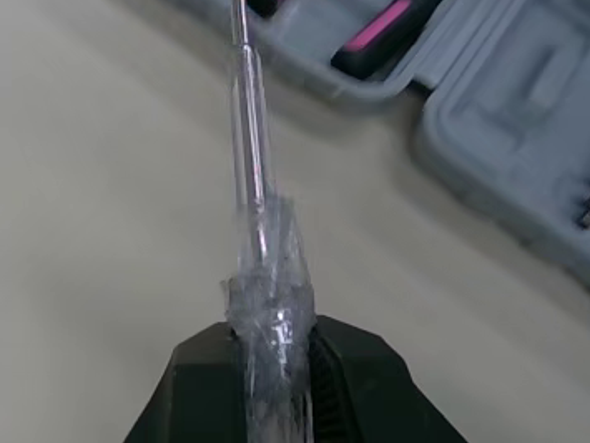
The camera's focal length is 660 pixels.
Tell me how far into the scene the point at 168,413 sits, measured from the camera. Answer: 0.067 m
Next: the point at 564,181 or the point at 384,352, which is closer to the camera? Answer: The point at 384,352
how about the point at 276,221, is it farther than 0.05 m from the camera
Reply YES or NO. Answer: YES
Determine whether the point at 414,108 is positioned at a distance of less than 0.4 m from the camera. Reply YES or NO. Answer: YES
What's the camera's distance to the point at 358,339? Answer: 0.086 m
